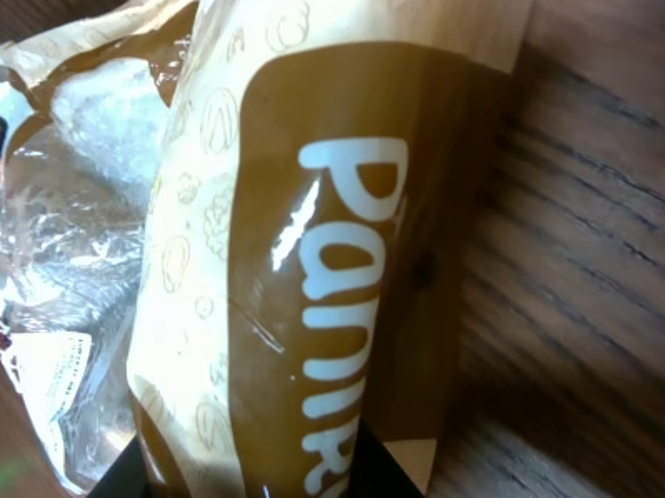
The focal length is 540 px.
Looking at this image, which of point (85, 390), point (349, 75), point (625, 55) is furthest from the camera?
point (85, 390)

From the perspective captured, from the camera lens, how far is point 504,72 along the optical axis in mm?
94

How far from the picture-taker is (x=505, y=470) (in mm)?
104

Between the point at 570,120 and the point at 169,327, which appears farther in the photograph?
the point at 570,120

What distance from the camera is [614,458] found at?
0.09 m

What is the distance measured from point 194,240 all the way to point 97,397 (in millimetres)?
85

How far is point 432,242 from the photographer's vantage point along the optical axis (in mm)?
101

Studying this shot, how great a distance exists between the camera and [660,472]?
0.298 feet

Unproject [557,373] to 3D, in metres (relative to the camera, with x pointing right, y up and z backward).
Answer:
(0.038, -0.021, -0.097)

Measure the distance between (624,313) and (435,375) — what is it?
0.03 meters

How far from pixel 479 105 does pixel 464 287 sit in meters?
0.03

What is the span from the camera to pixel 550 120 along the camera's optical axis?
93 millimetres

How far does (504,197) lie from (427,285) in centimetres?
2.0

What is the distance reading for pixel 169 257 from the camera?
6.3 cm

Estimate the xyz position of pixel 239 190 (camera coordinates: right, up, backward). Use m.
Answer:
(-0.010, 0.006, -0.057)

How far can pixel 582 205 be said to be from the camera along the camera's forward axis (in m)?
0.09

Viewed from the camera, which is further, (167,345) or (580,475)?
(580,475)

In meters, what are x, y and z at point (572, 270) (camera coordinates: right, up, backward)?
(0.039, -0.004, -0.094)

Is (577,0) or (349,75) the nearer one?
(349,75)

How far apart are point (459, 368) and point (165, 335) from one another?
2.46 inches

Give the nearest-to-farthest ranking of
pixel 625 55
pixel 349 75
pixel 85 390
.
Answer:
pixel 349 75 < pixel 625 55 < pixel 85 390

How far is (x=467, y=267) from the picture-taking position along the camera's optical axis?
103 millimetres
